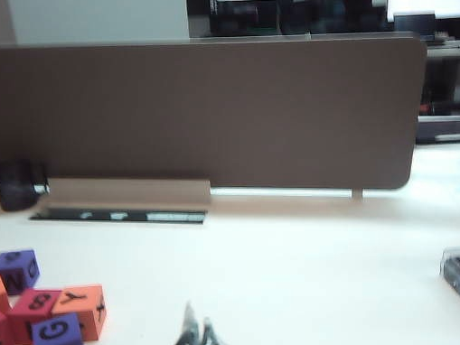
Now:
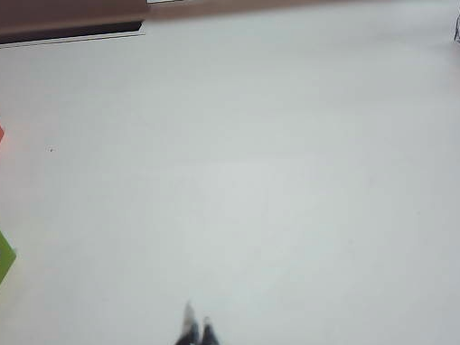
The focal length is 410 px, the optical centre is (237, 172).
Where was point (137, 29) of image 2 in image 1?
[202, 221]
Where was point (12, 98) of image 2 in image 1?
[110, 279]
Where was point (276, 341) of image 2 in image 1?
out of view
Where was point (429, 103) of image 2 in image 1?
[413, 336]
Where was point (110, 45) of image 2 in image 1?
[181, 235]
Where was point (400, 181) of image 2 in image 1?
out of view
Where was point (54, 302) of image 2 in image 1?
out of view
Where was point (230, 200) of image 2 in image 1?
out of view
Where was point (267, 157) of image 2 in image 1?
out of view
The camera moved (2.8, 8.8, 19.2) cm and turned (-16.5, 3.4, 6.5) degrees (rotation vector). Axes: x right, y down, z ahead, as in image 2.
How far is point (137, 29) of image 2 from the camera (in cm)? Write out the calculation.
In image 1: (202, 221)
Lens distortion: small
Corrected for the turn = (202, 221) rotated by (16.5, -3.4, -6.5) degrees = (176, 107)
Shift in y = 107 − 29 = 78 px
Pixels from centre = 107 − 172 = -65 px
Depth = (focal length × move down − pixels from centre × move ahead) / shift = (410 × 8.8 − (-65) × 19.2) / 78 = (3608 − (-1248)) / 78 = 4856 / 78 = 62.3 cm
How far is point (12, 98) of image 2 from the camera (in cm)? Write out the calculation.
In image 1: (110, 279)
Lens distortion: small
Corrected for the turn = (110, 279) rotated by (16.5, -3.4, -6.5) degrees = (94, 174)
Shift in x = 94 − 12 = 82 px
Pixels from centre = 94 − 237 = -143 px
Depth = (focal length × move right − pixels from centre × move ahead) / shift = (410 × 2.8 − (-143) × 19.2) / 82 = (1148 − (-2745.6)) / 82 = 3893.6 / 82 = 47.5 cm
